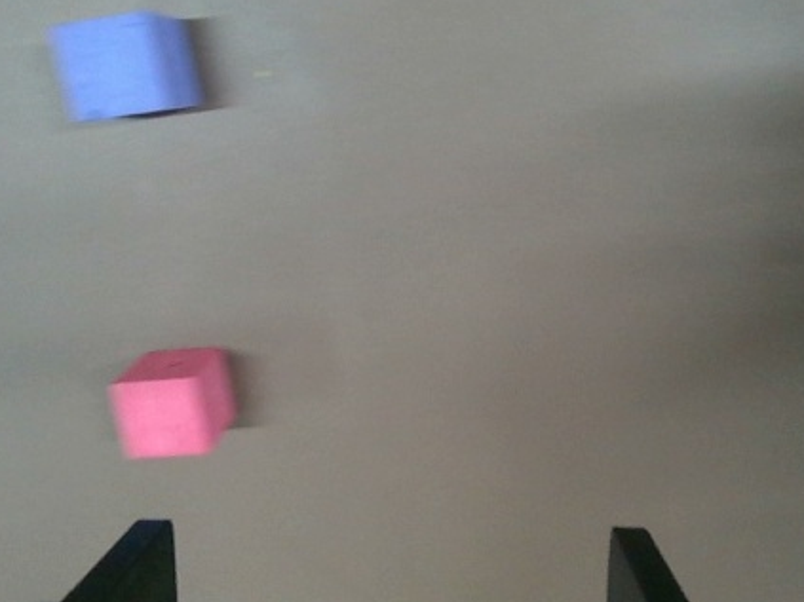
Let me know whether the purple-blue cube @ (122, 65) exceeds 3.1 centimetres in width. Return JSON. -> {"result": true}
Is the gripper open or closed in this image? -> The gripper is open, with its two fingers spread well apart.
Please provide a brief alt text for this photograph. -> Blue and pink blocks on a plain grey surface
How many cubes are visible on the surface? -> Two cubes
